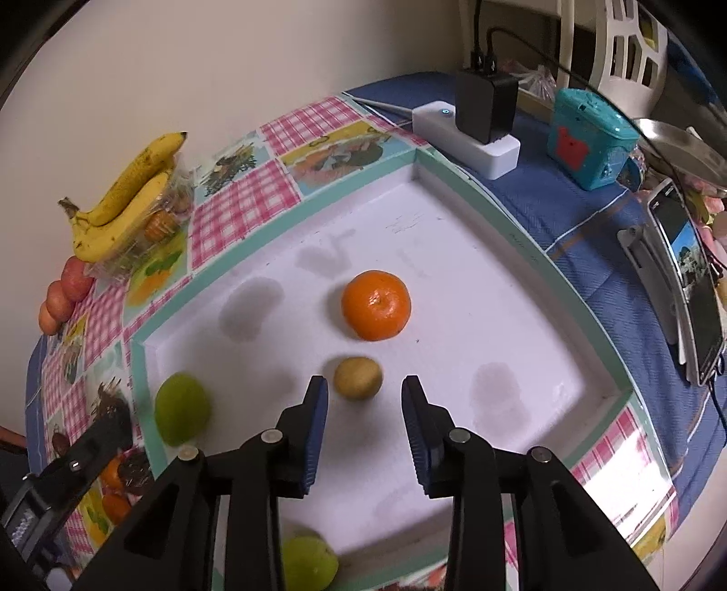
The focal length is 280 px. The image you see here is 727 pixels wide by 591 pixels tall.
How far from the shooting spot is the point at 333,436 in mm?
151

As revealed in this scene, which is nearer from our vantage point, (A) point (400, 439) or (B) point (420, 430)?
(B) point (420, 430)

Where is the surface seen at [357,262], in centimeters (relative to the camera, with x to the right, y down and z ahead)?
(-0.3, -3.4, 19.2)

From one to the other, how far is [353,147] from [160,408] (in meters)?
0.289

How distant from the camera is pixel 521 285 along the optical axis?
6.36 inches

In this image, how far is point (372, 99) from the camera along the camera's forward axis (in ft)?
1.016

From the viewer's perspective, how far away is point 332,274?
0.193 metres

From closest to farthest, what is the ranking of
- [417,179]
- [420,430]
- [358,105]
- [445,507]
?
1. [420,430]
2. [445,507]
3. [417,179]
4. [358,105]

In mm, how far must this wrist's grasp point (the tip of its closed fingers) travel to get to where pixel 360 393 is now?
14

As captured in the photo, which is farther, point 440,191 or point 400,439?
point 440,191

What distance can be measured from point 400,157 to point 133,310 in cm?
31.0

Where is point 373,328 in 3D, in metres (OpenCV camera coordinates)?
(0.006, 0.009, 0.147)

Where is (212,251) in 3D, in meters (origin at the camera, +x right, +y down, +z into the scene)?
(-0.140, -0.057, 0.230)

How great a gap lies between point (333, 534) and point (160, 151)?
396mm

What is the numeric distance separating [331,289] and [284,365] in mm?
60

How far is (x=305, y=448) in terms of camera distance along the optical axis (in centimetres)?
7.8

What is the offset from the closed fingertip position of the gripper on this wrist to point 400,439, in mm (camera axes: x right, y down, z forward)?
(20, 34, 14)

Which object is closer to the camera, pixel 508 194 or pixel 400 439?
pixel 400 439

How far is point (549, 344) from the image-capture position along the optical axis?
14.4cm

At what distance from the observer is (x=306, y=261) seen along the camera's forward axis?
7.92 inches

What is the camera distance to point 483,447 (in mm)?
66

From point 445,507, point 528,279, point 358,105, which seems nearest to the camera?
point 445,507

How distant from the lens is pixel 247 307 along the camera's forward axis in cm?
19.7

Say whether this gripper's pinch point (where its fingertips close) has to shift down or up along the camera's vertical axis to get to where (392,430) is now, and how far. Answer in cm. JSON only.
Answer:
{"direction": "down", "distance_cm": 2.9}

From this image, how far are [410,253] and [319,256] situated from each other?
0.066 metres

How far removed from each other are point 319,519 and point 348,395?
0.082 metres

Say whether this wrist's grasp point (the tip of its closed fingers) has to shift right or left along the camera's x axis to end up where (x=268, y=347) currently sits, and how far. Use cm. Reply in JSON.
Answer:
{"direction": "left", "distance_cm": 6.4}
